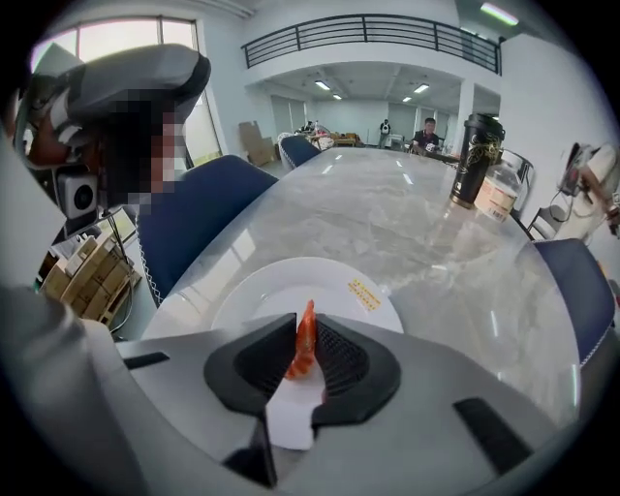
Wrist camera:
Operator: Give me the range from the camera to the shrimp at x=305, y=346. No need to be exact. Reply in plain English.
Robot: It's roughly 9 cm from the lens.
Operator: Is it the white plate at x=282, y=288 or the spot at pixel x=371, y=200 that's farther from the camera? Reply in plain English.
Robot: The spot at pixel x=371, y=200 is farther.
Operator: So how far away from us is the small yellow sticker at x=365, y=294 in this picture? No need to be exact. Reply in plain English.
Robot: 12 cm from the camera.
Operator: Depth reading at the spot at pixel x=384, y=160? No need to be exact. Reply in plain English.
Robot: I'd estimate 49 cm.
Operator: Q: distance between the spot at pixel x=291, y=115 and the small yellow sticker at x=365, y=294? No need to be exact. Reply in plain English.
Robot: Looks like 641 cm.
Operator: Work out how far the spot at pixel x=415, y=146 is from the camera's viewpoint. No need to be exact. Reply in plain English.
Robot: Estimated at 167 cm.
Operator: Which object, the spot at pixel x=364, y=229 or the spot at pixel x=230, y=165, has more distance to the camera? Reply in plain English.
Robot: The spot at pixel x=230, y=165 sits farther back.
